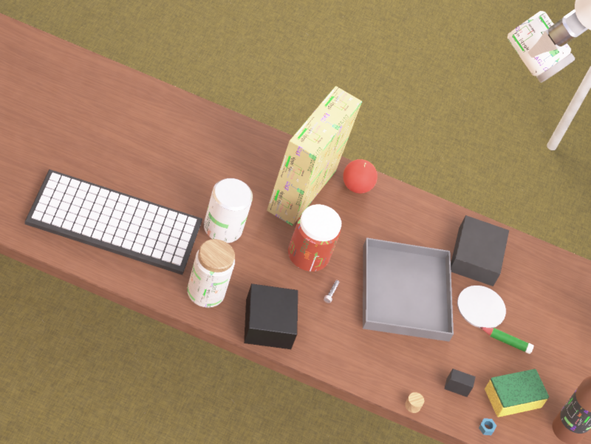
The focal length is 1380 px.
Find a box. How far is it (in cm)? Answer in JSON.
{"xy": [313, 155], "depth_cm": 246.5}
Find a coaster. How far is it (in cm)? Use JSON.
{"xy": [481, 306], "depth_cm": 260.4}
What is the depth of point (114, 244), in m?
2.50
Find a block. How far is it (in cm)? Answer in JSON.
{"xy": [459, 382], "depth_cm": 245.1}
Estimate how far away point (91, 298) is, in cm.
328.5
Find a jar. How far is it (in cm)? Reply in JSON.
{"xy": [315, 237], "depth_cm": 249.0}
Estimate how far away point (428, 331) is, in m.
2.52
